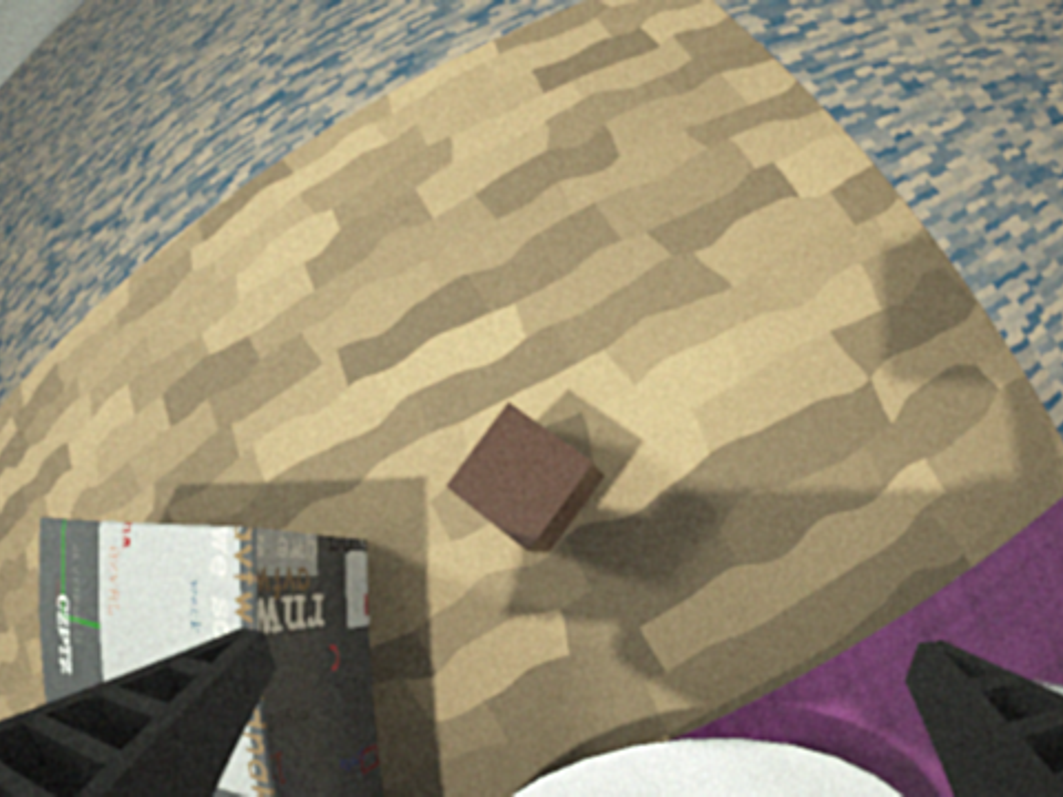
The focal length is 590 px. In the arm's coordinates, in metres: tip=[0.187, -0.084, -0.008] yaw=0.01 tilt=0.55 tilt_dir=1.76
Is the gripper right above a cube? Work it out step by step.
Cube: pixel (525, 481)
Going straight down, the gripper lands at: (624, 623)
Gap right in the image ≈ -0.023 m
Gap up in the image ≈ 0.036 m
Image right, in the arm's axes = (cos(yaw), sin(yaw)) = (cos(0.01), sin(0.01)) = (1.000, 0.010)
Image up, in the arm's axes = (-sin(yaw), cos(yaw)) = (-0.010, 1.000)
Move = gap right × image right + gap up × image up = -0.023 × (1.000, 0.010) + 0.036 × (-0.010, 1.000) = (-0.023, 0.036) m
Target = tip + move = (0.187, -0.084) + (-0.023, 0.036) = (0.164, -0.048) m
Length of the move = √((-0.023)² + 0.036²) = 0.043 m
Lined up (within 0.02 m)? 0.043 ≥ 0.02, so no
